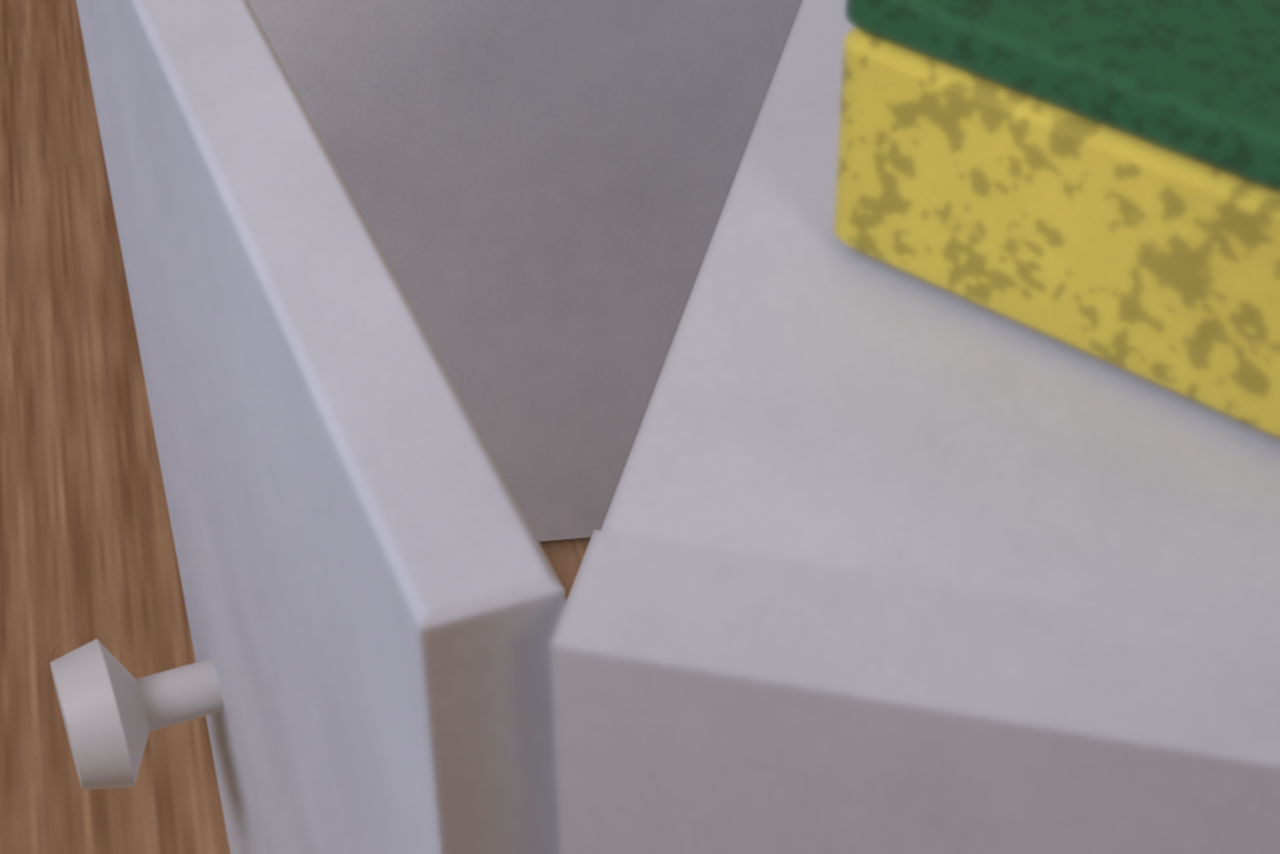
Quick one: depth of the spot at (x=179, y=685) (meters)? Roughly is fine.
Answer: 0.43m
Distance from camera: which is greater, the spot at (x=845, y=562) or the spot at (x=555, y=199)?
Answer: the spot at (x=555, y=199)
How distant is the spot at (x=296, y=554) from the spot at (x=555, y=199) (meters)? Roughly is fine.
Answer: 0.35m
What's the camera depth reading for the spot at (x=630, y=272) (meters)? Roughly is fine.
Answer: 0.64m
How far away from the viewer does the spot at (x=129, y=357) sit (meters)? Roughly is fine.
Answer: 0.78m
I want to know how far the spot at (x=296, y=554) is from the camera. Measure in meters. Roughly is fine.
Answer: 0.28m
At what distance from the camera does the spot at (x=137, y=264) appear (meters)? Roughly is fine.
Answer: 0.38m
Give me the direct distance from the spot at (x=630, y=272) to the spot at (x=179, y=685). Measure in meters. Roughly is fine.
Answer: 0.25m
